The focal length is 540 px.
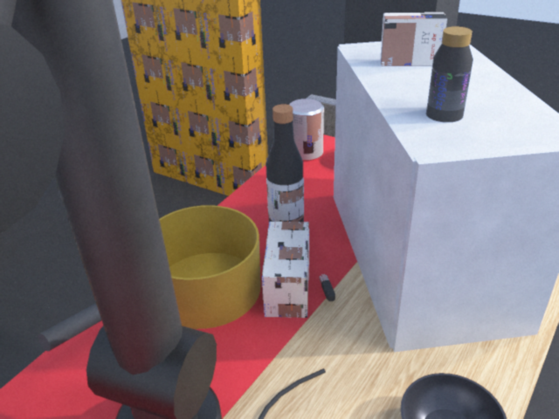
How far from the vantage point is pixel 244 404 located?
0.659m

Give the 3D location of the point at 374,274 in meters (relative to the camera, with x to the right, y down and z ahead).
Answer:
(0.134, 0.092, 0.769)

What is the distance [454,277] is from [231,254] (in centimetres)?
37.0

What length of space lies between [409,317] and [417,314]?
0.011 m

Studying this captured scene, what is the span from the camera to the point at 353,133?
811 mm

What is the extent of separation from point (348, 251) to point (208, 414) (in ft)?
1.233

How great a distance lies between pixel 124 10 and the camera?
2.273 meters

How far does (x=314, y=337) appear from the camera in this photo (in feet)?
2.437

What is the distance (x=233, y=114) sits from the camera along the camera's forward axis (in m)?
2.253

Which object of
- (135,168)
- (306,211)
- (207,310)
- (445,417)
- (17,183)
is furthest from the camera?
(306,211)

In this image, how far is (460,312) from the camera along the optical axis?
2.263 feet

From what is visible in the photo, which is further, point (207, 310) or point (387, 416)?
point (207, 310)

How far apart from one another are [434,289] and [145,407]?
35.7 centimetres

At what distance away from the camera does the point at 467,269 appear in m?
0.647

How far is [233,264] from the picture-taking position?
86.7cm

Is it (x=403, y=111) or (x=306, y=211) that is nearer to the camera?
(x=403, y=111)

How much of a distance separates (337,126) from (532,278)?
0.398 metres

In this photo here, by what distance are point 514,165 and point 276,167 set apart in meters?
0.366

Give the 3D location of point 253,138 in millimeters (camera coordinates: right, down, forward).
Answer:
(-110, -303, 2316)

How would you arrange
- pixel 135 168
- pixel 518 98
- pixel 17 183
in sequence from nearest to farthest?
pixel 17 183
pixel 135 168
pixel 518 98

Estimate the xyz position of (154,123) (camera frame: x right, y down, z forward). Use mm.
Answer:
(-584, -401, 2539)

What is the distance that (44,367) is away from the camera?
716 mm
